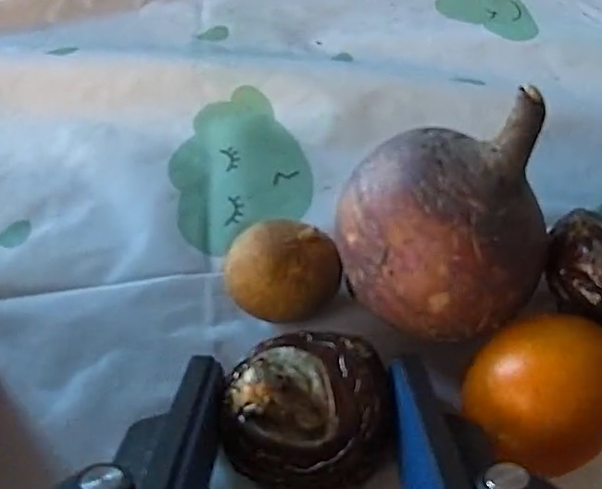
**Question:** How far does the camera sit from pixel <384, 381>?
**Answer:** about 112 millimetres

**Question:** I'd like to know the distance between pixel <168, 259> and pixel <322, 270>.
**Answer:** about 47 millimetres

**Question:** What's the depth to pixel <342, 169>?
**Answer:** about 168 millimetres

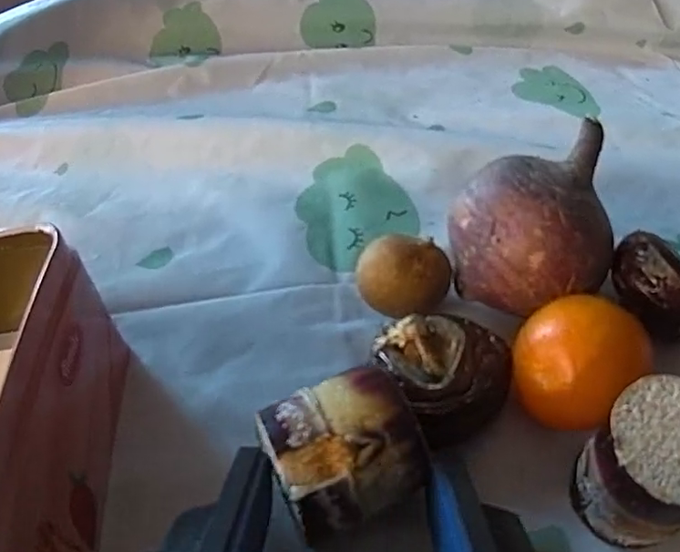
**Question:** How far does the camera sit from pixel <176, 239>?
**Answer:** about 198 millimetres

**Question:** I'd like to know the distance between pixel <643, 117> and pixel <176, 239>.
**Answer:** about 229 millimetres

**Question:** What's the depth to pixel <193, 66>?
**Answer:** about 285 millimetres

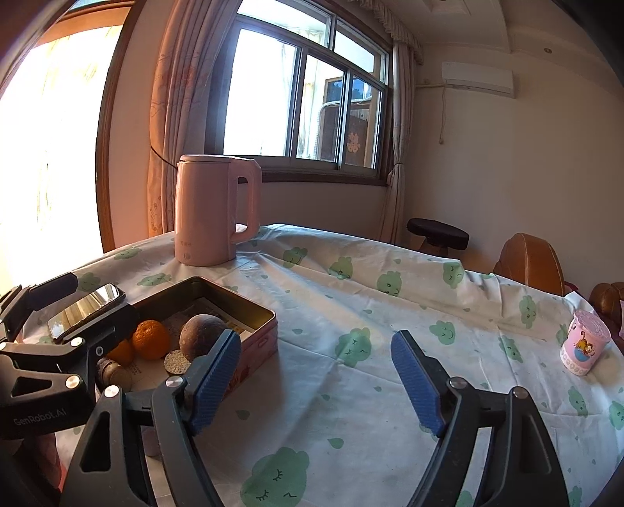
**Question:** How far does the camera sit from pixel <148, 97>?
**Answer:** about 633 millimetres

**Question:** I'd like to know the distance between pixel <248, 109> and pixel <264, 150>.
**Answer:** about 290 millimetres

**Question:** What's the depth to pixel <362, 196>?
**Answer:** about 2006 millimetres

